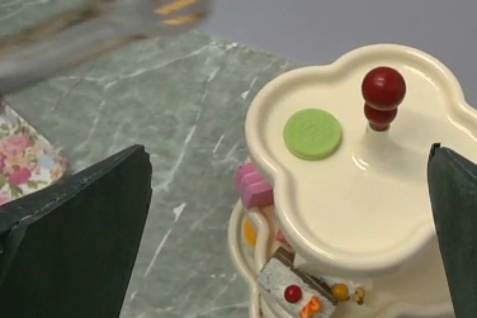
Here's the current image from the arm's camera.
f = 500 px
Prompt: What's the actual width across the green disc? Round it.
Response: approx. 4 cm

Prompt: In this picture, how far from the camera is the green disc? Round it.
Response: approx. 39 cm

